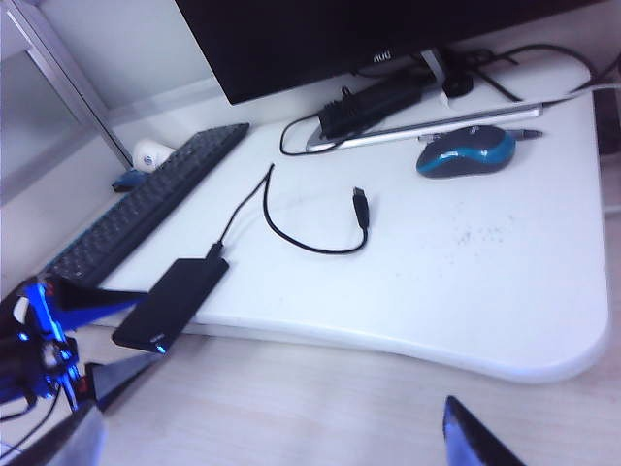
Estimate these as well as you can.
Camera-to-blue-black mouse located at (473, 149) range?
=> 42.6cm
The blue-black mouse located at (473, 149), relative to the gripper: left side or right side?
=> right
